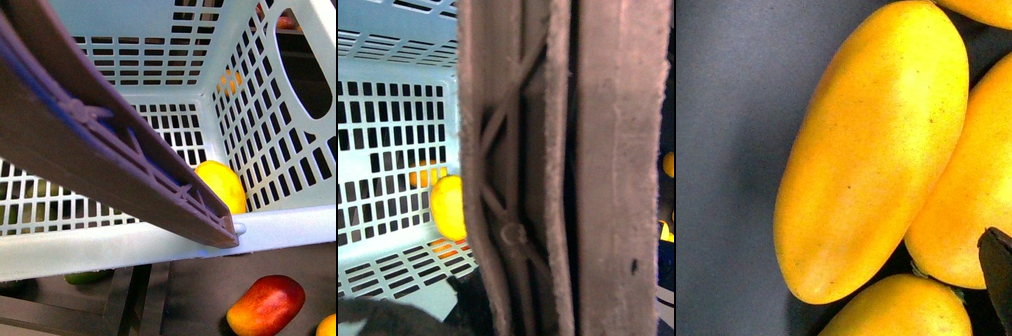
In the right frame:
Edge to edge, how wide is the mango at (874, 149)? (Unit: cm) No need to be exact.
approximately 5 cm

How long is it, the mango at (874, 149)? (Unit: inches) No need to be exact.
approximately 4 in

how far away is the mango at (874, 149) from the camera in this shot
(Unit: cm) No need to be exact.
approximately 12 cm

